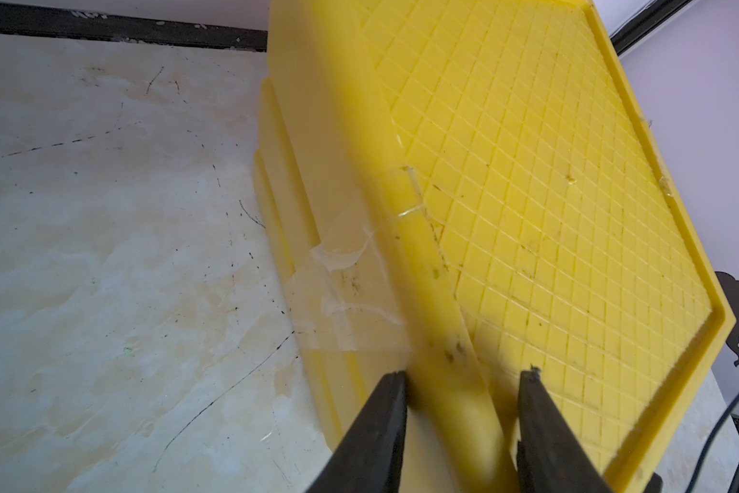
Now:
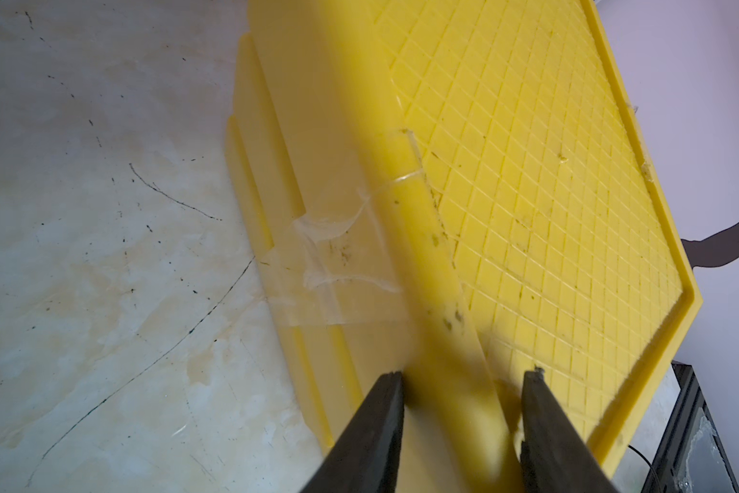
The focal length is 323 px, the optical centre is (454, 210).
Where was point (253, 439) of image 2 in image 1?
[324, 453]
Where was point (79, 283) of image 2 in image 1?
[199, 300]
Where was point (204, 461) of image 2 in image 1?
[284, 468]
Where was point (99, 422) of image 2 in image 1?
[207, 422]
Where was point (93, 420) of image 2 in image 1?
[203, 420]
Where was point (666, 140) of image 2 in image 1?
[719, 177]
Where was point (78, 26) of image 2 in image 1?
[210, 90]
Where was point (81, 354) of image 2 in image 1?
[197, 361]
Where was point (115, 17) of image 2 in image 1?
[235, 80]
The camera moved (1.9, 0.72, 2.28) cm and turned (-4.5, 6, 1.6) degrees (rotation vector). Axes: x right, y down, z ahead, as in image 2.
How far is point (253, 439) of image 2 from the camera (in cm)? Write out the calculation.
In image 1: (324, 453)
Lens distortion: small, but non-square pixels can throw off triangulation
Estimated depth ≈ 22.3 cm
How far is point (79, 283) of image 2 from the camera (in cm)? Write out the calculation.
In image 1: (199, 300)
Lens distortion: small
With the camera's turn undone = (199, 300) rotated by (4.5, -6, -1.6) degrees = (148, 288)
Disparity in x = 148 - 79 = 69 px
Pixels from centre = 148 - 454 = -306 px
Depth = (focal length · move right - pixels from centre · move ahead) / disparity = (323 · 1.9 - (-306) · 2.28) / 69 = (613.7 - (-697.68)) / 69 = 1311.38 / 69 = 19.0 cm
